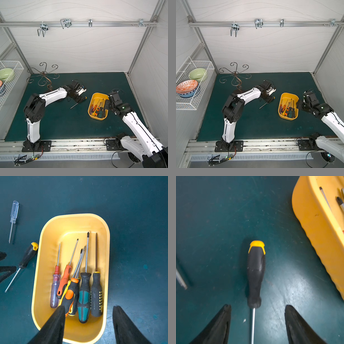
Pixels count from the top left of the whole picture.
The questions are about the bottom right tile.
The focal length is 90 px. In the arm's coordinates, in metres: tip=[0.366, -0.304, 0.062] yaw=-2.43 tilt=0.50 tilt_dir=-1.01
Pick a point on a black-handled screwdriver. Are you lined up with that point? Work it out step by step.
Black-handled screwdriver: at (256, 275)
Spot straight below the gripper: (256, 297)
Offset right in the picture ≈ 0.000 m
Offset up in the picture ≈ 0.030 m
Picture right, in the arm's axes = (cos(yaw), sin(yaw)) = (cos(-2.43), sin(-2.43)) = (-0.757, -0.653)
Picture up, in the arm's axes = (-sin(yaw), cos(yaw)) = (0.653, -0.757)
Move = offset right × picture right + offset up × picture up = 0.000 × (-0.757, -0.653) + 0.030 × (0.653, -0.757) = (0.020, -0.023) m
Goal = tip + move = (0.366, -0.304) + (0.020, -0.023) = (0.386, -0.327) m
Length of the move = √(0.020² + (-0.023)²) = 0.030 m
Lined up (within 0.02 m)? 0.030 ≥ 0.02, so no
